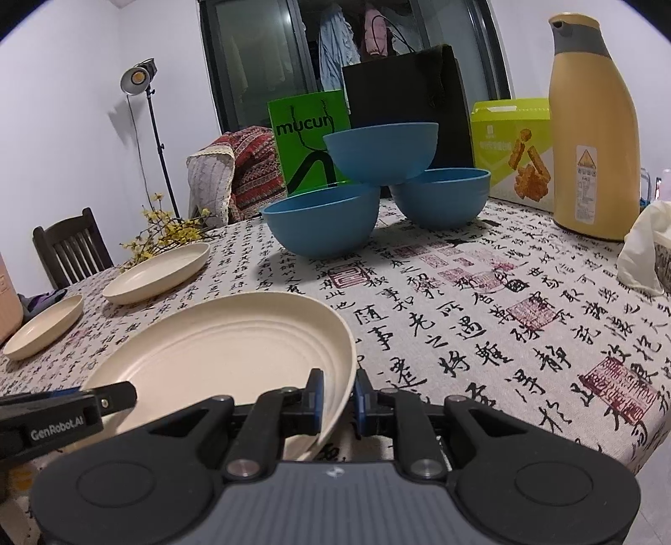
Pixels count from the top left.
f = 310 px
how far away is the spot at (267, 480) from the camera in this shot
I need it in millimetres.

Around 52 mm.

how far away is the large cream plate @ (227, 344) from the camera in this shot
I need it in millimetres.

Around 206 mm.

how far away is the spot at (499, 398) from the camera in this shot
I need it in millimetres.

Around 144 mm.

